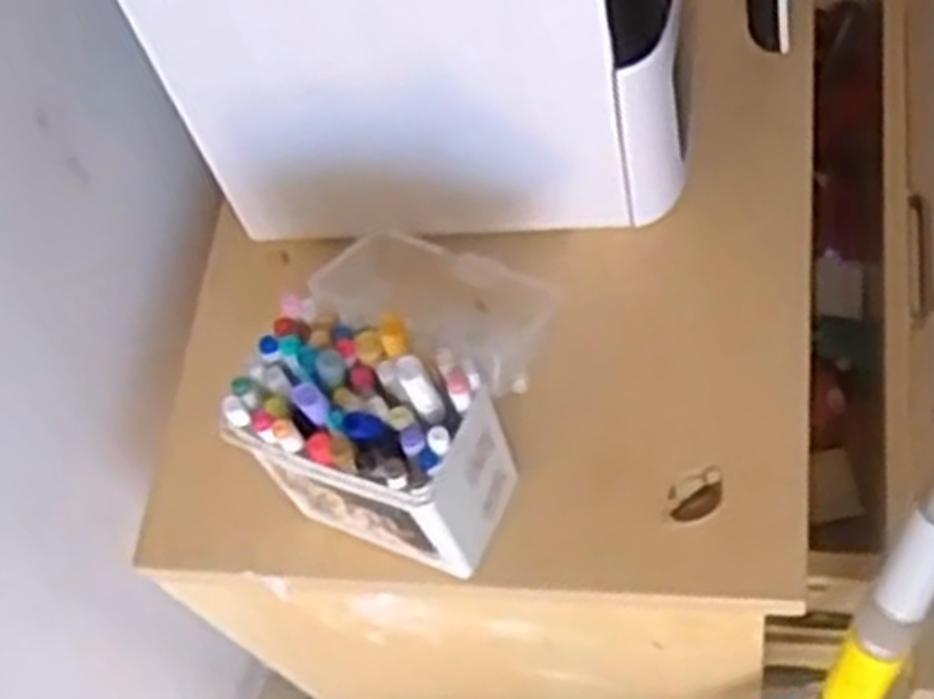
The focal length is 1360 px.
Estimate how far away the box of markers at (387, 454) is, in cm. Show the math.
Opposite edges: (234, 377), (507, 506)
True span ≈ 14.4 cm
Span in the image = √((507 - 234)² + (506 - 377)²) = 302 px
Distance = focal length × true span / span in the image = 1360 × 14.4 / 302 = 64.8 cm
